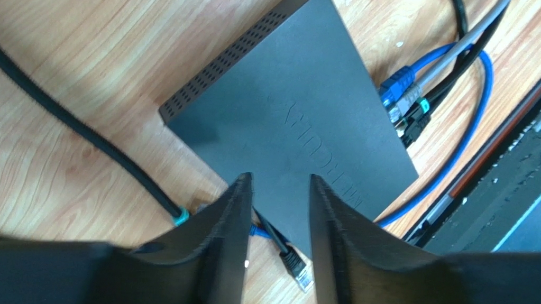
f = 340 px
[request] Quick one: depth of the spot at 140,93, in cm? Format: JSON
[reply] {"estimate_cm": 17.6}
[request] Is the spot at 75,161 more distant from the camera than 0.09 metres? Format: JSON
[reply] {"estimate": true}
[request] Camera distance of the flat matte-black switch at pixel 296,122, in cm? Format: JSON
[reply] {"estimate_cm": 18.5}
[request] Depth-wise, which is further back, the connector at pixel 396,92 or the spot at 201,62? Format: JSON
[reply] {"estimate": "connector at pixel 396,92"}
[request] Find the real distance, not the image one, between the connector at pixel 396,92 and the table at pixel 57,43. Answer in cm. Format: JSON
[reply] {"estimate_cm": 18.7}
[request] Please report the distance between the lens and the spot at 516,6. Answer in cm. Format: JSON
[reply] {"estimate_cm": 26.0}
